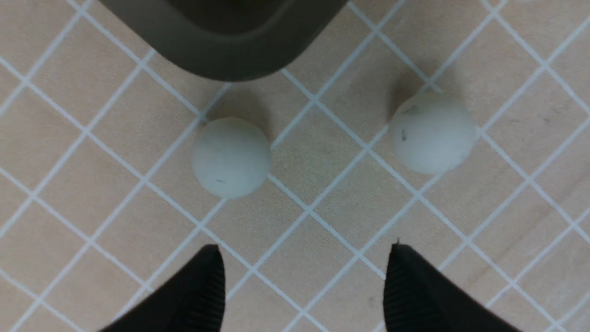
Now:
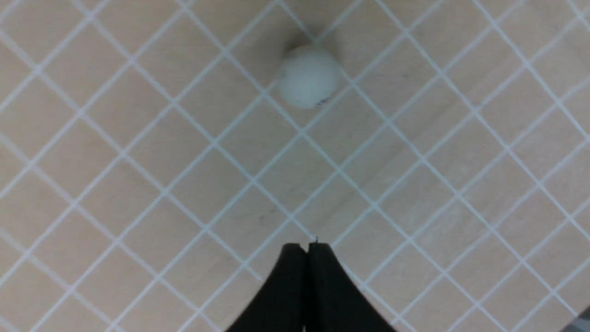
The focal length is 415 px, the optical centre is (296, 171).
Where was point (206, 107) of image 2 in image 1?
[300, 170]
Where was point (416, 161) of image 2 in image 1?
[566, 228]
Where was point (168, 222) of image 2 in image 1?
[256, 307]
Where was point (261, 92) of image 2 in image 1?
[363, 148]
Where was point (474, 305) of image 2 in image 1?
out of view
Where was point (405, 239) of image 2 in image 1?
[550, 322]
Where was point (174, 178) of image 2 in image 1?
[263, 254]
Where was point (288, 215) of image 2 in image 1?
hidden
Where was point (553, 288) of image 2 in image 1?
out of view
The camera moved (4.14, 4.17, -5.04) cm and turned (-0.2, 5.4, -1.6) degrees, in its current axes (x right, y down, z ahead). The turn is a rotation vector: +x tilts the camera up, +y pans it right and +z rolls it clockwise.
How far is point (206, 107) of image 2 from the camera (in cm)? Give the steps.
In image 1: (300, 170)
Lens distortion: small
Corrected for the turn = (300, 170) rotated by (0.2, -5.4, 1.6) degrees = (261, 168)
Parallax in y = 168 - 107 = 61 px
Pixels from centre = 168 - 171 = -3 px
Depth = (focal length * move down - pixels from centre * move ahead) / parallax = (415 * 4.17 - (-3) * (-5.04)) / 61 = (1730.55 - 15.12) / 61 = 1715.43 / 61 = 28.1 cm
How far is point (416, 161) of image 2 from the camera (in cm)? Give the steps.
In image 1: (566, 228)
Lens distortion: small
Corrected for the turn = (566, 228) rotated by (0.2, -5.4, 1.6) degrees = (512, 230)
Parallax in x = 512 - 416 = 96 px
Pixels from centre = 512 - 296 = 216 px
Depth = (focal length * move right - pixels from centre * move ahead) / parallax = (415 * 4.14 - 216 * (-5.04)) / 96 = (1718.1 - (-1088.64)) / 96 = 2806.74 / 96 = 29.2 cm
